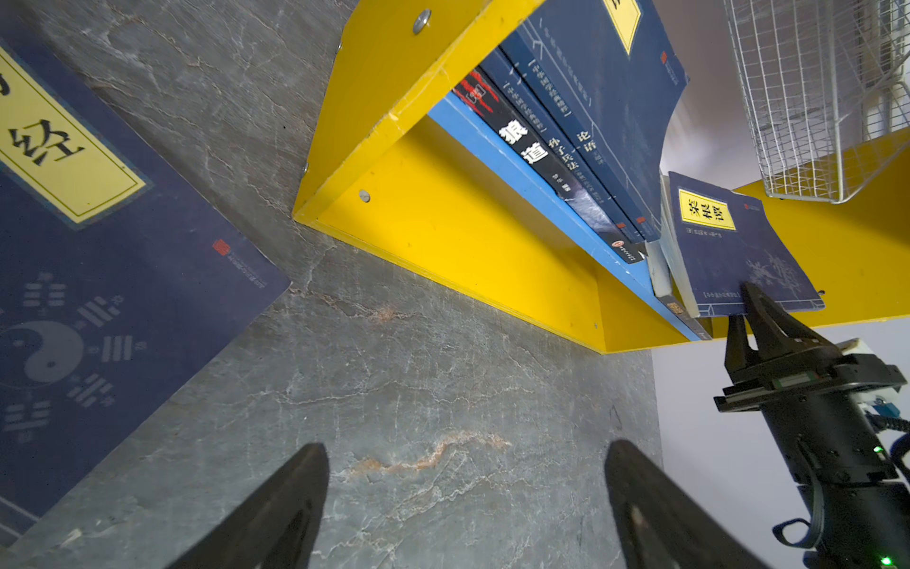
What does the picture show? A wrist-camera view of a robot's other gripper touching a navy book on a yellow shelf, above a grey marbled surface with another navy book on it.
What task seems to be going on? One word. Shelving
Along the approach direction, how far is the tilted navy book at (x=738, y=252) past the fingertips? Approximately 9.5 in
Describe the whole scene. A yellow shelf with a blue front edge holds several dark-covered books, and a black robot gripper at the right is touching a navy one with a yellow title label. Another navy book with a yin-yang design lies on a grey, marble-patterned surface at the left. A white wire basket is at the top right, and two blurry dark gripper fingers show at the bottom edge.
